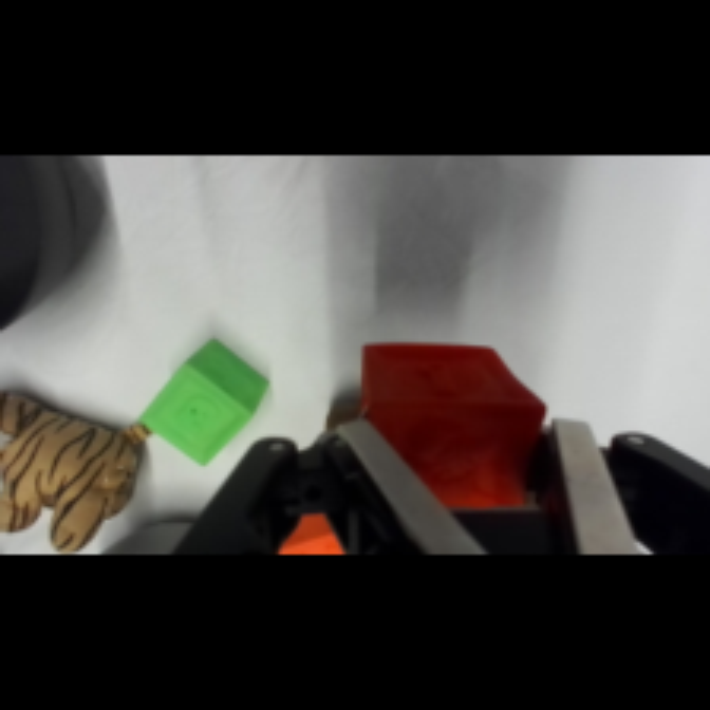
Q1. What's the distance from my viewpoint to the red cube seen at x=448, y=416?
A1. 117 millimetres

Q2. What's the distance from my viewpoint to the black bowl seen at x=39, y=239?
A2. 199 millimetres

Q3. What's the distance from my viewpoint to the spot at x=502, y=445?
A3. 119 millimetres

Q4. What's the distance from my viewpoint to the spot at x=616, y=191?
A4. 241 millimetres

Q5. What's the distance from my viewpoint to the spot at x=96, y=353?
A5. 287 millimetres

